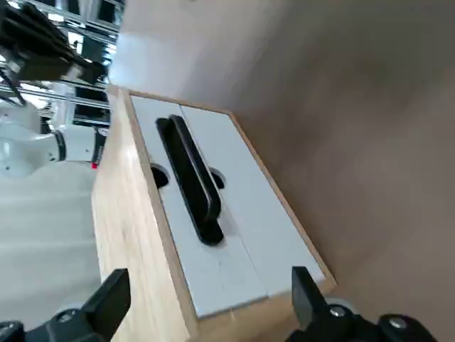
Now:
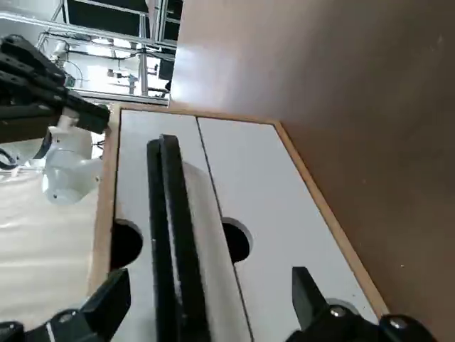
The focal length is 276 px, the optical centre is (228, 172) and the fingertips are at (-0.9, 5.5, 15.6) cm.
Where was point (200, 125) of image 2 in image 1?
[184, 110]
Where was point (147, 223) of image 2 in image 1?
[169, 166]
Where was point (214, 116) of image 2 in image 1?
[191, 105]
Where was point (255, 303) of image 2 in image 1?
[235, 209]
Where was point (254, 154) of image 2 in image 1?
[219, 132]
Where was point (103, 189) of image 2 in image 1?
[138, 145]
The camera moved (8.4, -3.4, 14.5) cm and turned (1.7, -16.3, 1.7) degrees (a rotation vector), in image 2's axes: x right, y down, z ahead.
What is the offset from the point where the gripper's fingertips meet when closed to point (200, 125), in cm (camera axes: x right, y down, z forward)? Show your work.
Match in image 1: (184, 110)
Lens distortion: small
Without the rotation = (184, 110) rotated by (-1.7, 16.3, -1.7) degrees = (261, 119)
Shift in x = 261 - 200 = 61 px
Pixels from centre = 261 - 228 = 33 px
Depth = (focal length * move right - pixels from centre * move ahead) / shift = (276 * 8.4 - 33 * 14.5) / 61 = (2318.4 - 478.5) / 61 = 1839.9 / 61 = 30.2 cm
Right of the camera = (x - centre x) * depth / focal length = (200 - 228) * 30.2 / 276 = -3.1 cm
Down from the camera = (y - centre y) * depth / focal length = (125 - 172) * 30.2 / 276 = -5.1 cm
Offset = (right, down, depth) - fingertips = (-3.1, -5.1, 30.2) - (-0.9, 5.5, 15.6) = (-2.2, -10.6, 14.6) cm
Between the fingers? no
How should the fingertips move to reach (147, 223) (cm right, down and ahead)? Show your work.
Match in image 1: (169, 166)
Lens distortion: small
Without the rotation = (169, 166) rotated by (-1.7, 16.3, -1.7) degrees = (248, 175)
Shift in x = 248 - 147 = 101 px
Pixels from centre = 248 - 228 = 20 px
Depth = (focal length * move right - pixels from centre * move ahead) / shift = (276 * 8.4 - 20 * 14.5) / 101 = (2318.4 - 290) / 101 = 2028.4 / 101 = 20.1 cm
Right of the camera = (x - centre x) * depth / focal length = (147 - 228) * 20.1 / 276 = -5.9 cm
Down from the camera = (y - centre y) * depth / focal length = (223 - 172) * 20.1 / 276 = 3.7 cm
Offset = (right, down, depth) - fingertips = (-5.9, 3.7, 20.1) - (-0.9, 5.5, 15.6) = (-5.0, -1.8, 4.5) cm
Between the fingers? no
